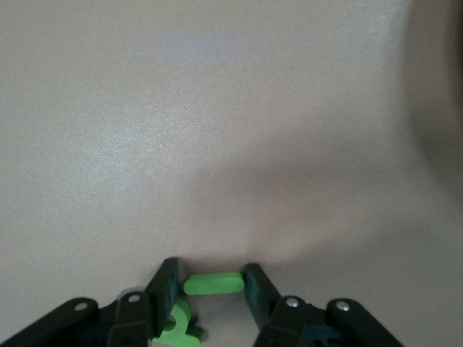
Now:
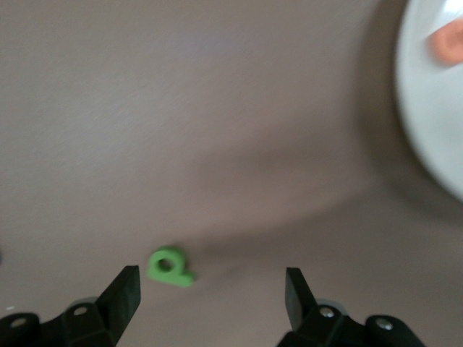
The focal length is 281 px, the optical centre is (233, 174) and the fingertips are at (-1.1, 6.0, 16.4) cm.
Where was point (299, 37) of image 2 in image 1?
[323, 19]
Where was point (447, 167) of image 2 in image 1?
out of view
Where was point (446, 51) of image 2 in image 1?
out of view
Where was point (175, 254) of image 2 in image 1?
[176, 308]
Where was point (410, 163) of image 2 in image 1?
out of view
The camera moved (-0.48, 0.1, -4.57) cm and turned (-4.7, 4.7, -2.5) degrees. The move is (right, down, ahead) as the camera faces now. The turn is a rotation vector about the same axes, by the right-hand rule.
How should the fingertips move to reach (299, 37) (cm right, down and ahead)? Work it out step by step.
Same point in image 1: (323, 19)
Lens distortion: small
Corrected for the turn = (323, 19) rotated by (4.7, -4.7, 2.5) degrees = (309, -5)
Disparity in y = -5 - 37 = -42 px
Pixels from centre = -5 - 174 = -179 px
Depth = (focal length × move down - pixels from centre × move ahead) / disparity = (281 × 0.1 - (-179) × (-4.57)) / (-42) = (28.1 - 818.03) / (-42) = -789.93 / (-42) = 18.8 cm
Right of the camera = (x - centre x) × depth / focal length = (299 - 233) × 18.8 / 281 = 4.4 cm
Down from the camera = (y - centre y) × depth / focal length = (37 - 174) × 18.8 / 281 = -9.2 cm
From the fingertips = (right, down, depth) - fingertips = (4.4, -9.2, 18.8) - (-1.1, 6.0, 16.4) = (5.5, -15.2, 2.4) cm
Between the fingers? no
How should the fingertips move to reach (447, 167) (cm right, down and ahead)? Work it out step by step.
Same point in image 1: out of view, so can't triangulate
Depth by eye ≈ 18.4 cm
Right of the camera ≈ 14.2 cm
Down from the camera ≈ -0.5 cm
From the fingertips = (right, down, depth) - fingertips = (14.2, -0.5, 18.4) - (-1.1, 6.0, 16.4) = (15.3, -6.5, 2.0) cm
Between the fingers? no
